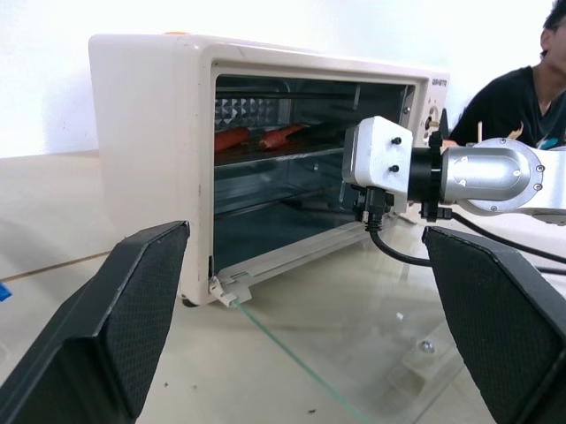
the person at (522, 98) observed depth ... 96 centimeters
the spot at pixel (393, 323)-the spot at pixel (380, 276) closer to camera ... the spot at pixel (393, 323)
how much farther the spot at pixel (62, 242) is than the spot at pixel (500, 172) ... 11 centimeters
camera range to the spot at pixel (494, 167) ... 25 centimeters
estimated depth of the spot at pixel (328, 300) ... 31 centimeters
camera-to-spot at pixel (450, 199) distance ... 27 centimeters
